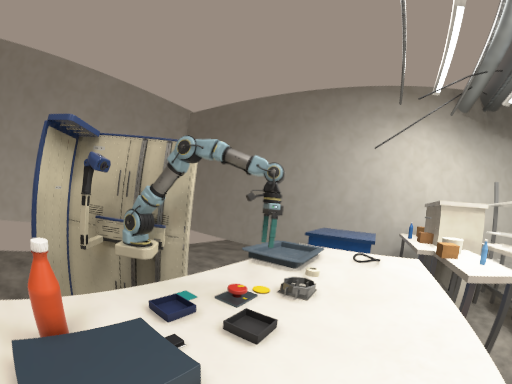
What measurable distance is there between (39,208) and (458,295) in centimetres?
395.0

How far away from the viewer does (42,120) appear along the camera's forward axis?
3294mm

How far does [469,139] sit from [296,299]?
5.281m

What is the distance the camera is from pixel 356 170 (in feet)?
14.517

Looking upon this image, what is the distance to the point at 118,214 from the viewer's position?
3.290ft

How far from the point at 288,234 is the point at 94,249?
456.6 cm

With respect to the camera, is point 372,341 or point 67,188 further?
point 67,188

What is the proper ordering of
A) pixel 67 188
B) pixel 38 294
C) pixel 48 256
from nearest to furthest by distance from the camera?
pixel 38 294
pixel 48 256
pixel 67 188

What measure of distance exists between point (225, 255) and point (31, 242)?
4316 mm

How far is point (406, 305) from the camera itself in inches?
22.94

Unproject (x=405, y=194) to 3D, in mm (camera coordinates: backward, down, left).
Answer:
(-3803, 52, -3122)

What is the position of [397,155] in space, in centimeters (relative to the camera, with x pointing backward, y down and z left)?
(-394.7, -78.4, -303.9)

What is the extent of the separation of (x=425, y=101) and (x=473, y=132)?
1.360 meters

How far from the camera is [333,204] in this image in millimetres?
4640

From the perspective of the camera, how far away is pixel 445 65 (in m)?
1.942

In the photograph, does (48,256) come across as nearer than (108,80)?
Yes

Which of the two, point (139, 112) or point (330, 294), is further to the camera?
point (139, 112)

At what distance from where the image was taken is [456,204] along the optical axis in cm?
186.3

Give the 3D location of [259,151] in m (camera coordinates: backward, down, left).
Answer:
(-5.803, -1.093, -0.094)

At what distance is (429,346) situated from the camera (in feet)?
1.056

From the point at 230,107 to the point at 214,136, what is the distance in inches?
42.06

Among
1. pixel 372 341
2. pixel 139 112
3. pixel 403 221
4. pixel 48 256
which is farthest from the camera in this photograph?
pixel 139 112

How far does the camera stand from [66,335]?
0.683ft
